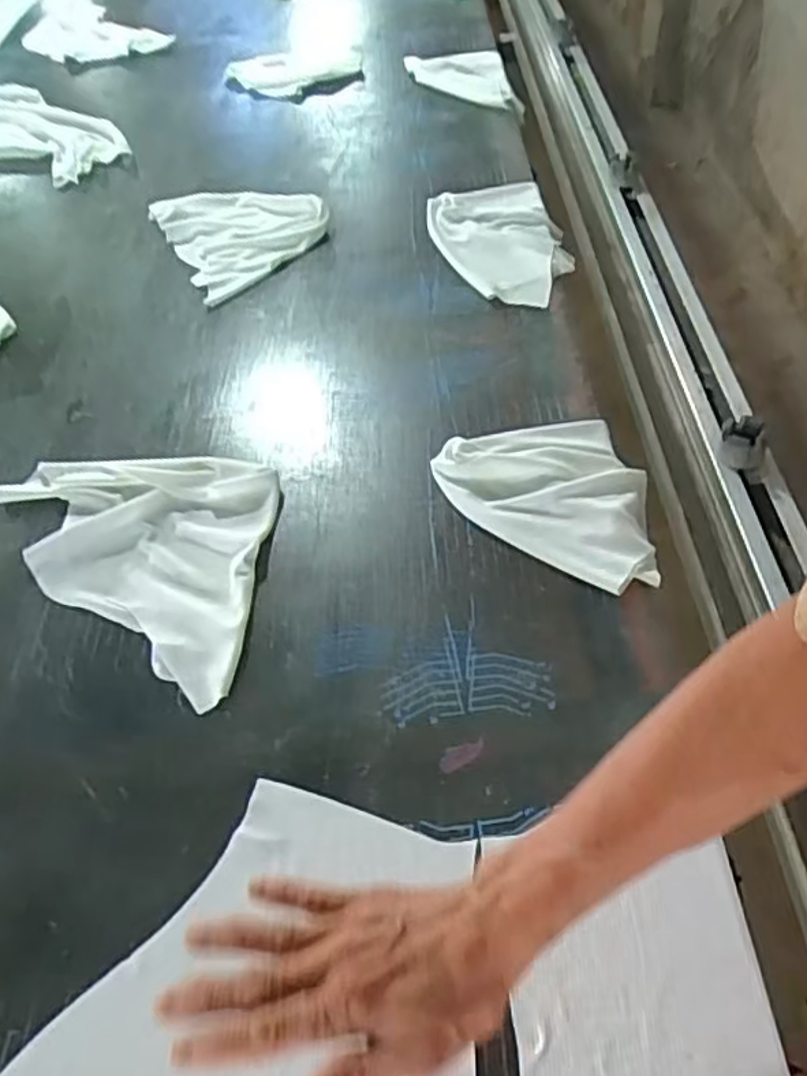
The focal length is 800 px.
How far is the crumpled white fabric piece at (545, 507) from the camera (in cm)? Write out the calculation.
Edges: (432, 478), (647, 478)
Real size ≈ 18.1 cm
Size in the image = 647 - 432 = 215 px
Distance from the camera = focal length × real size / size in the image = 800 × 18.1 / 215 = 67.3 cm
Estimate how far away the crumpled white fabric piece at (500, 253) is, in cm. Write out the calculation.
Edges: (429, 235), (562, 235)
Real size ≈ 16.2 cm
Size in the image = 562 - 429 = 133 px
Distance from the camera = focal length × real size / size in the image = 800 × 16.2 / 133 = 97.4 cm
